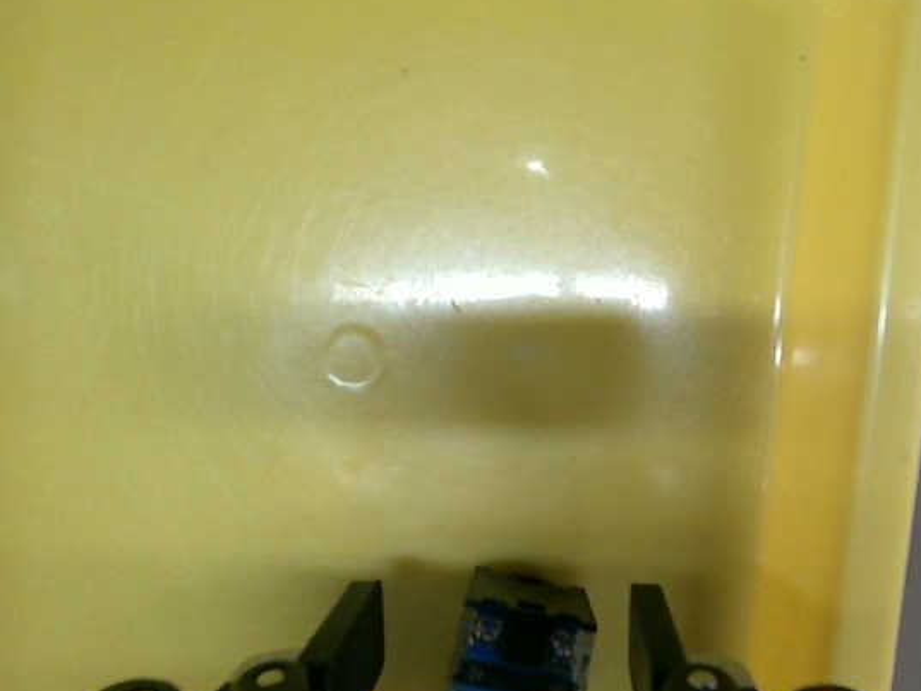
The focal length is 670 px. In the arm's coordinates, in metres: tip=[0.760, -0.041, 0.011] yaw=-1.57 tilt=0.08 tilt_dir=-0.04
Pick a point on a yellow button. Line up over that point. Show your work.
Yellow button: pixel (513, 674)
Going straight down, the gripper lands at: (509, 618)
Error right in the image ≈ 0.002 m
Error up in the image ≈ -0.003 m
Image right, in the arm's axes = (cos(yaw), sin(yaw)) = (cos(-1.57), sin(-1.57)) = (0.001, -1.000)
Image up, in the arm's axes = (-sin(yaw), cos(yaw)) = (1.000, 0.001)
Move = error right × image right + error up × image up = 0.002 × (0.001, -1.000) + (-0.003) × (1.000, 0.001) = (-0.003, -0.002) m
New position = tip + move = (0.760, -0.041) + (-0.003, -0.002) = (0.757, -0.043) m
Distance to move = √((-0.003)² + (-0.002)²) = 0.004 m
Lined up before moving (within 0.02 m)? 0.004 < 0.02, so yes
